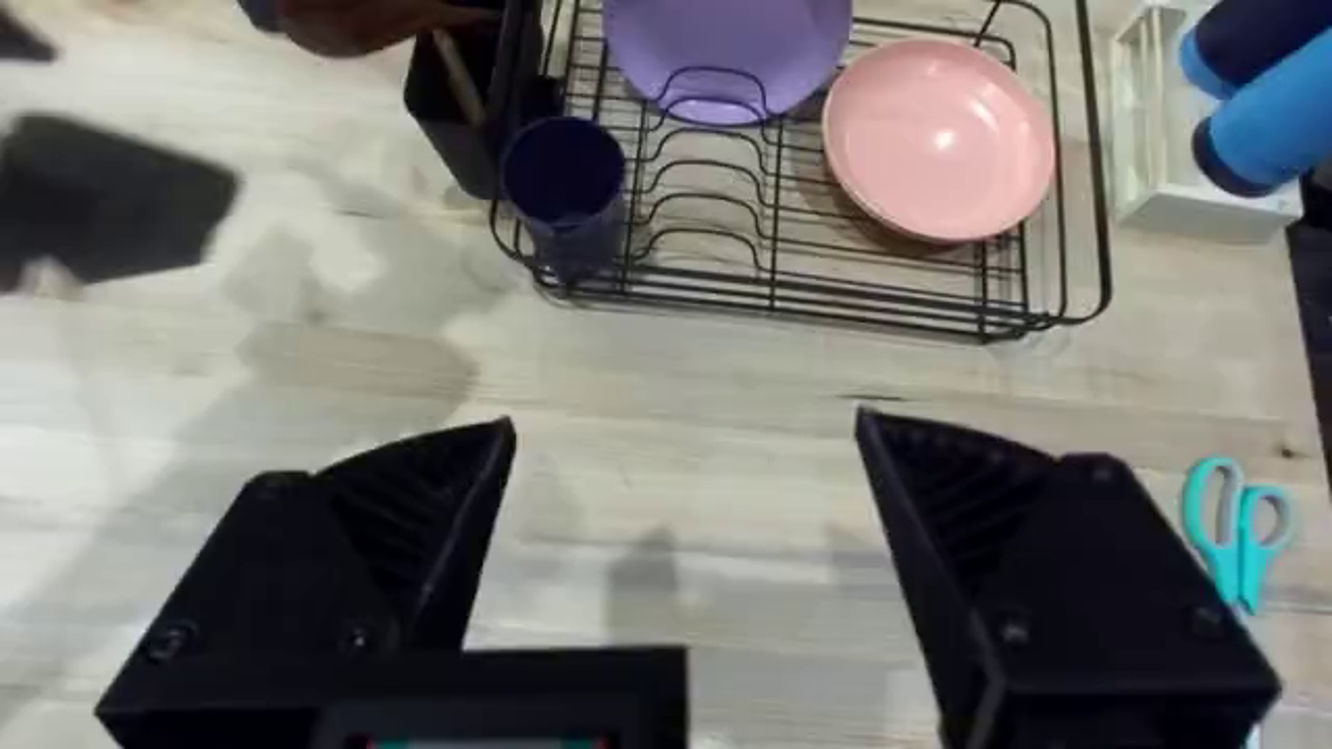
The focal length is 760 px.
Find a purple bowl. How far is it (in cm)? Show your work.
Location: (729, 59)
Opposite edges: (615, 62), (837, 62)
Apparent span = 837 − 615 = 222 px
True span ≈ 16.5 cm
Distance = focal length × true span ÷ apparent span = 760 × 16.5 ÷ 222 = 56.5 cm
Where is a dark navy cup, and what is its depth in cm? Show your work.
Location: (562, 167)
Opposite edges: (538, 121), (608, 265)
Apparent span = √((608 − 538)² + (265 − 121)²) = 160 px
True span ≈ 10.9 cm
Distance = focal length × true span ÷ apparent span = 760 × 10.9 ÷ 160 = 51.8 cm
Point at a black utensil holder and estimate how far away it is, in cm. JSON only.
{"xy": [496, 44], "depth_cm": 50.3}
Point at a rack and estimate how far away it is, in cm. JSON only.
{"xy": [752, 240], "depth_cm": 58.1}
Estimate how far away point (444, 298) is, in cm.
55.2
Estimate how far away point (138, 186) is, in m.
0.563
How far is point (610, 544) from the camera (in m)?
0.510
